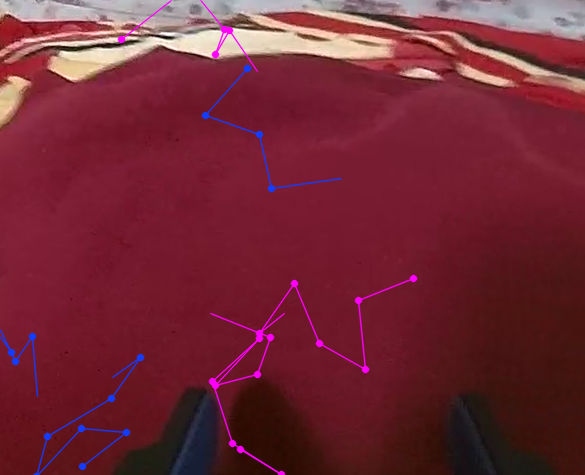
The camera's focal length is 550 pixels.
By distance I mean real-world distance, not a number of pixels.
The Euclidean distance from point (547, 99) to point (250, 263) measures 18.1 cm.
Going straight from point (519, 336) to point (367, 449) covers 4.8 cm.
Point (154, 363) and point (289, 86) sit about 11.8 cm from each other.
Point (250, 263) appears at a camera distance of 16.4 cm.
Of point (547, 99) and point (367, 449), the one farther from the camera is point (547, 99).
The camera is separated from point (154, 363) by 15.1 cm.
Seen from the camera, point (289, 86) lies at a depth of 20.9 cm.
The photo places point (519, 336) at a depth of 12.9 cm.
